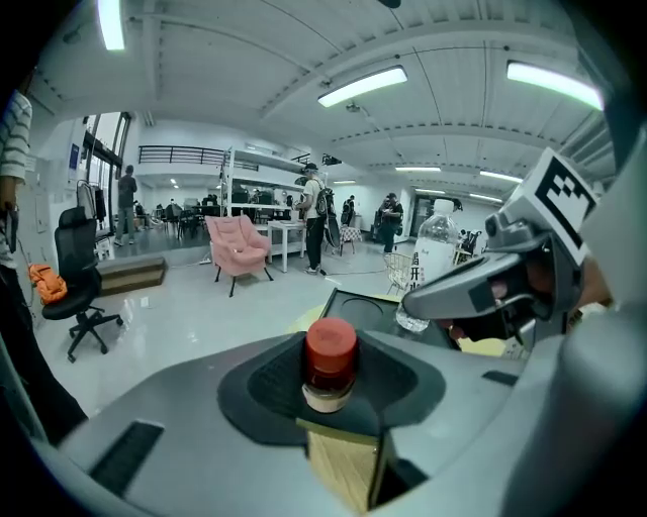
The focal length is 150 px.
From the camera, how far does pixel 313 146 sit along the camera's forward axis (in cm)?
318.7

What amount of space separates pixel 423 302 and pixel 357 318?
17.0 centimetres

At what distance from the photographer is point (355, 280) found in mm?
2362

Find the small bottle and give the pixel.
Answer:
(331, 366)

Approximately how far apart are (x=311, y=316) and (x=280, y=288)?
1.60 m

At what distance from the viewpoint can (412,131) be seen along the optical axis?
2157 mm

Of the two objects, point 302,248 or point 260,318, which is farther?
point 302,248

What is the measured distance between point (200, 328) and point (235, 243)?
113.0cm

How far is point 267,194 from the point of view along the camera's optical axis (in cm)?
239.9

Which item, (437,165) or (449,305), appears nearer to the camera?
(449,305)

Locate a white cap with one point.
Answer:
(444, 206)

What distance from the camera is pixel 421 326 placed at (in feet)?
0.77

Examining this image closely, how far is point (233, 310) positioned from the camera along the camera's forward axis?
1.34 metres

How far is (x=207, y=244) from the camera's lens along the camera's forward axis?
2351 millimetres

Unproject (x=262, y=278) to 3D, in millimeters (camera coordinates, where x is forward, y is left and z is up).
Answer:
(2042, 896, -299)

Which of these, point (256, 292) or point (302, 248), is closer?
point (256, 292)

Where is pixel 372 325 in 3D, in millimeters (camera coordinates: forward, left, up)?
(256, -84, -124)

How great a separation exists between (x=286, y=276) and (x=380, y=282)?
1481 mm

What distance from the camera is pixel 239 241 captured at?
1875 mm
